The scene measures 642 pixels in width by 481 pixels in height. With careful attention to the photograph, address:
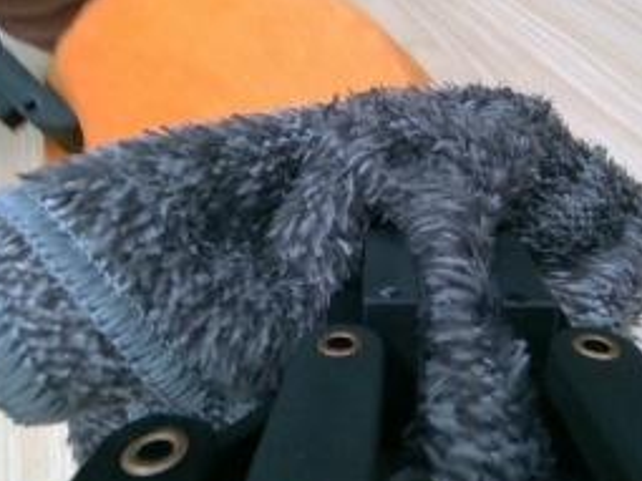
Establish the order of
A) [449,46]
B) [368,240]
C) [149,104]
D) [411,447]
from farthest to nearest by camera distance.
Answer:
[449,46]
[149,104]
[368,240]
[411,447]

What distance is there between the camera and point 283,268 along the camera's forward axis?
9.0cm

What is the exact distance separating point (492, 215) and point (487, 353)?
0.03 m

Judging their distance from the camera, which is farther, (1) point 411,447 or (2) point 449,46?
(2) point 449,46

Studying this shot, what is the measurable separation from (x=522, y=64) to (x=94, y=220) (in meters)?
0.23

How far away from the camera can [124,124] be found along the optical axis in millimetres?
123

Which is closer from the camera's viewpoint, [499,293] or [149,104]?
[499,293]

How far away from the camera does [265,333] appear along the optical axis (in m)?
0.09

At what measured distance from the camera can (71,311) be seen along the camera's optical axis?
82 millimetres

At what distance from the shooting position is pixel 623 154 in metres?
0.21

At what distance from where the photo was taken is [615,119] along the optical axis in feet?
0.73

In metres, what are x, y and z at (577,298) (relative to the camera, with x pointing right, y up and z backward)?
(0.043, -0.010, -0.088)

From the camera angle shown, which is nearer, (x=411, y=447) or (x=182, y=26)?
(x=411, y=447)

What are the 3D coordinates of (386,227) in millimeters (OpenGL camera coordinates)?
(11, 2, -90)

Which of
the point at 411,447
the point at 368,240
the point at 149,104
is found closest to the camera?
the point at 411,447

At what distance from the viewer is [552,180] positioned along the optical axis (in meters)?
0.10

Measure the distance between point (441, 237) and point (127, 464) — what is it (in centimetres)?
5.0

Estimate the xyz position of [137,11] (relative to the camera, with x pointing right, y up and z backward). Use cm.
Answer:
(-4.2, 5.3, -12.8)

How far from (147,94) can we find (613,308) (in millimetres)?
103

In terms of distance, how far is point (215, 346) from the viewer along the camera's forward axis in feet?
0.28

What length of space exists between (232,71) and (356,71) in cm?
2.7

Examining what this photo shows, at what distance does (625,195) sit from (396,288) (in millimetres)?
51

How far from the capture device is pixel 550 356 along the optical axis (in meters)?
0.07
